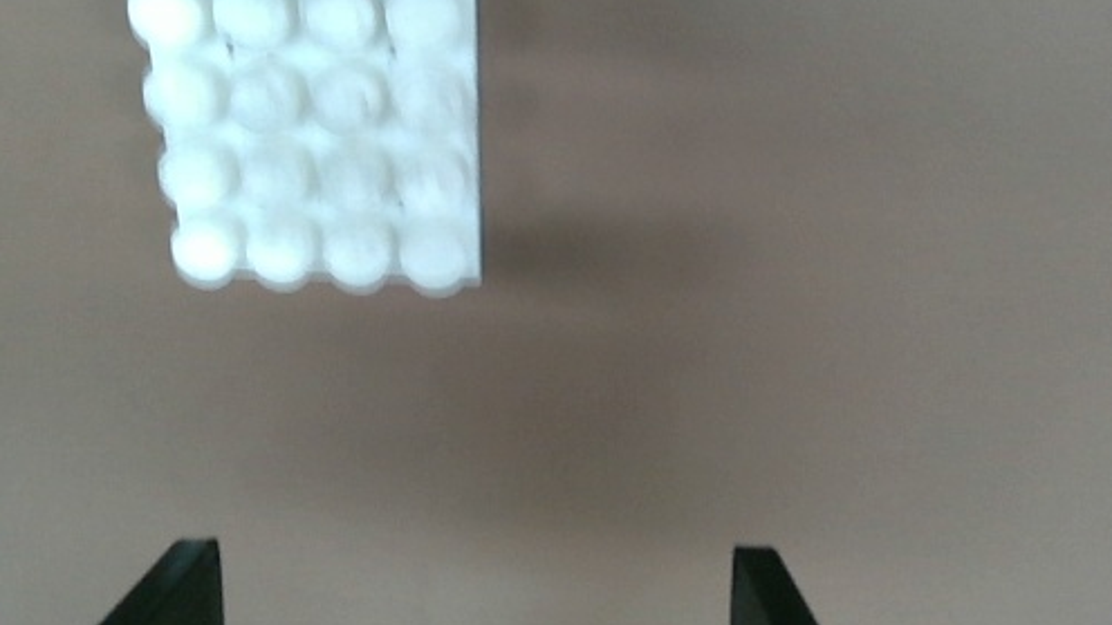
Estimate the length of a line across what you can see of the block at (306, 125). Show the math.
Real size ≈ 12.4 cm
Endpoints: (155, 125), (476, 125)
Apparent size = 476 − 155 = 321 px
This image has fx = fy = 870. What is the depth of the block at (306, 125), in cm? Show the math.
Distance = focal length × real size ÷ apparent size = 870 × 12.4 ÷ 321 = 33.6 cm
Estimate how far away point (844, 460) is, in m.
0.404
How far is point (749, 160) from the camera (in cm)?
34.7
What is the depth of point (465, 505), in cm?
42.7
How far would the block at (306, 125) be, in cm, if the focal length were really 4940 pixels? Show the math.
Distance = focal length × real size ÷ apparent size = 4940 × 12.4 ÷ 321 = 190.8 cm
